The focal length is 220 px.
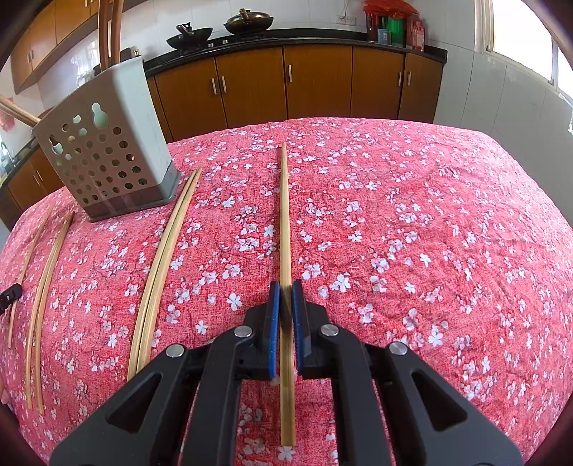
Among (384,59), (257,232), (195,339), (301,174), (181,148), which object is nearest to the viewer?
(195,339)

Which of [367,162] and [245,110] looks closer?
[367,162]

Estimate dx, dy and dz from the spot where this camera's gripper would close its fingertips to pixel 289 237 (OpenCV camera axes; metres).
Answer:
(0.001, -0.034, 0.023)

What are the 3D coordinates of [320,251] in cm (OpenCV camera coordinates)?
(2.3, 1.2, 14.6)

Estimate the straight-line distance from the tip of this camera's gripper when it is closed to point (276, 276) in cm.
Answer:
1.3

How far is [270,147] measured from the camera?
0.24 metres

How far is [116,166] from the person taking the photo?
0.15m

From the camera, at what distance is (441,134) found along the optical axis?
0.935ft

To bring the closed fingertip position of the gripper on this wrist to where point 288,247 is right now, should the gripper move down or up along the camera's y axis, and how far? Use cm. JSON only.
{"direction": "up", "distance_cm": 2.7}

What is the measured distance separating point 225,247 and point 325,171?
121mm

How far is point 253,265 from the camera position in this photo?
142 millimetres

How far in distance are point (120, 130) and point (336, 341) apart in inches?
7.85

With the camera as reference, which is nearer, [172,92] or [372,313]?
[372,313]

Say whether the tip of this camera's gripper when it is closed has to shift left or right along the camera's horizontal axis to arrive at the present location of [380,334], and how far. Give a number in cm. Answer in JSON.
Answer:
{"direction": "right", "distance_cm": 5.1}

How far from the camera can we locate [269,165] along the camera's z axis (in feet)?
0.72

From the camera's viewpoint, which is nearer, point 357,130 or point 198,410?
point 198,410

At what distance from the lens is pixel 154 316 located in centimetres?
11.7

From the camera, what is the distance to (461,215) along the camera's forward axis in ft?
0.52

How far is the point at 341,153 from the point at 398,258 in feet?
0.47

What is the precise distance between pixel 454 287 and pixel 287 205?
14.0cm

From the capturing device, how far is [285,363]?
99 mm

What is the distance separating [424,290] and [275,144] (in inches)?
8.52

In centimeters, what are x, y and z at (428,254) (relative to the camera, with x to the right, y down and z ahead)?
(10.3, 1.6, 13.6)

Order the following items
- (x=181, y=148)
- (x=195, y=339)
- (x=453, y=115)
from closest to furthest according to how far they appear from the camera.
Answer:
(x=195, y=339), (x=181, y=148), (x=453, y=115)

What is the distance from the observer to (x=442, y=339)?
0.10 metres

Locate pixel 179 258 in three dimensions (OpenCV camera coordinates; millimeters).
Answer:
(-78, 19, 149)

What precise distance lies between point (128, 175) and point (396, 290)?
234 millimetres
